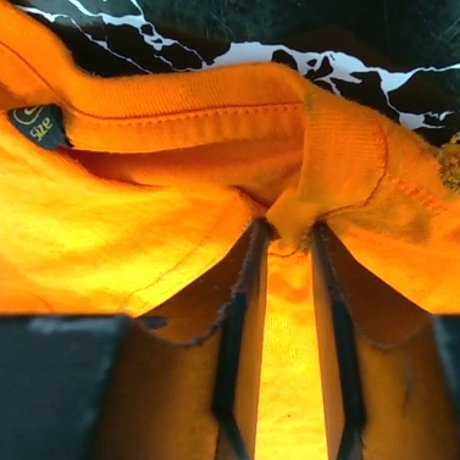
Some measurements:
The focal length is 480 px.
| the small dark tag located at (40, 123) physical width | 1.2 cm. |
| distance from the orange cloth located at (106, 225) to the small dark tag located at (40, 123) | 5.3 cm. |
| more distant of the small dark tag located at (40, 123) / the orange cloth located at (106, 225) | The orange cloth. |
